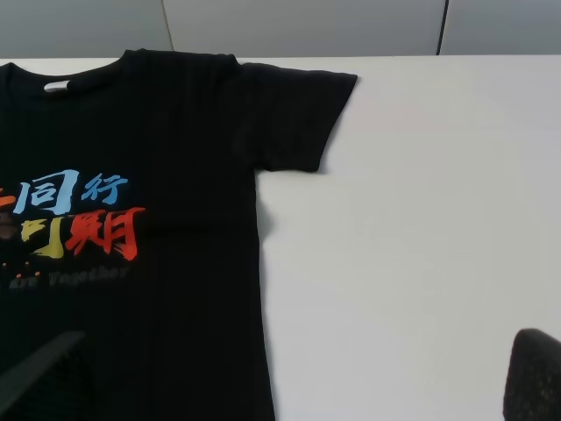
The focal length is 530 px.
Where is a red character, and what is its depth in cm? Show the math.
Pixel: (86, 224)
Edges: (71, 227), (134, 234)
Size in pixels = sqrt((134 - 71)^2 + (234 - 227)^2) = 63 px
Physical size ≈ 5.5 cm
Distance = focal length * physical size / size in pixels = 530 * 5.5 / 63 = 46.3 cm
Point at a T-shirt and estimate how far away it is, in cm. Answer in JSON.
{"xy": [131, 322], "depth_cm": 42.4}
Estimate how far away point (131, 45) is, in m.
0.744
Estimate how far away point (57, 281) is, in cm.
45.6
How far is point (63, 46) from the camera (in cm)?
74.9
